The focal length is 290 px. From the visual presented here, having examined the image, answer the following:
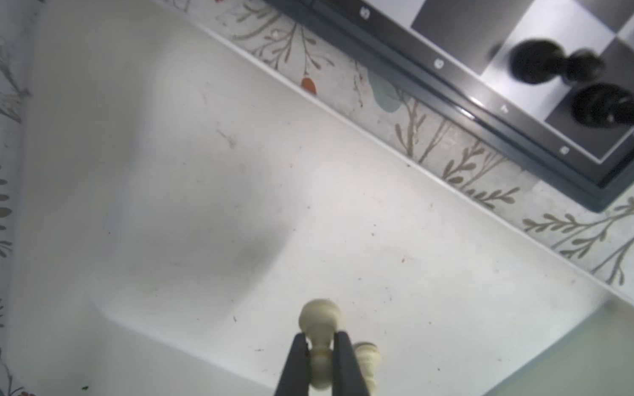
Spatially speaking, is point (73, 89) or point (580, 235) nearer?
point (73, 89)

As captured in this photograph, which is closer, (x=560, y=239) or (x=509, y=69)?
(x=509, y=69)

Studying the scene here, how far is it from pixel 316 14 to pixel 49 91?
8.0 cm

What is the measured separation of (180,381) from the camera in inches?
6.90

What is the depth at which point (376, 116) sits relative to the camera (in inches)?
4.51

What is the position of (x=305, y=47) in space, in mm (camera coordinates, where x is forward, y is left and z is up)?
(104, 4, 52)

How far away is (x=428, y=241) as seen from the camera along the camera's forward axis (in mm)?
137

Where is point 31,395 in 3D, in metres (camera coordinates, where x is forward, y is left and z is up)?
(0.222, 0.215, -0.138)

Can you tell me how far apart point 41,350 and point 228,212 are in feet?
0.367

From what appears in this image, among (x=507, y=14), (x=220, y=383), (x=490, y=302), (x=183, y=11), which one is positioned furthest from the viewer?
(x=220, y=383)

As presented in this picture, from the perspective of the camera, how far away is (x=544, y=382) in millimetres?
168

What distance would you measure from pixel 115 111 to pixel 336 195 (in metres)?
0.094

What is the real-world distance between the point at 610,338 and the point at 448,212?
0.115 m

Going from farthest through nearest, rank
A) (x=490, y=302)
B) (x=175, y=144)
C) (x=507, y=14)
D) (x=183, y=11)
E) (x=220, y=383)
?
(x=220, y=383) → (x=490, y=302) → (x=175, y=144) → (x=183, y=11) → (x=507, y=14)

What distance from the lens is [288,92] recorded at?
110 mm

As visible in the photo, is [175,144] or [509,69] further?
[175,144]

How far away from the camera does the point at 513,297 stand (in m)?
0.151

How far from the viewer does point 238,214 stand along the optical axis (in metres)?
0.137

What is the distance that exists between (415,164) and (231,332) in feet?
0.456

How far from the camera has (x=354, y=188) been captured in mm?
127

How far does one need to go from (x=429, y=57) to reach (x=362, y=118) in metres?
0.034

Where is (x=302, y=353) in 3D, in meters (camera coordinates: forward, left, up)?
(0.084, 0.004, -0.042)

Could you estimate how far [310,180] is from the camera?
127 millimetres
